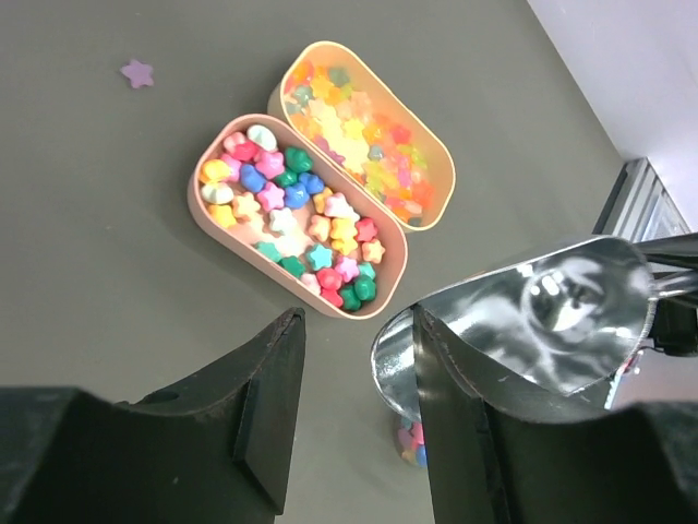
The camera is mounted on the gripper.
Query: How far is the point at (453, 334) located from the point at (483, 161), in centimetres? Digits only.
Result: 44.7
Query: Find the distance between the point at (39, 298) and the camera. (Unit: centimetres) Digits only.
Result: 27.9
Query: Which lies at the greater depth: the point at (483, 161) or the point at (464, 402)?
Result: point at (483, 161)
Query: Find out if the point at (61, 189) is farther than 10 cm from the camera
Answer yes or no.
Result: Yes.
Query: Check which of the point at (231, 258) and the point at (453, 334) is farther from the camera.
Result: point at (231, 258)
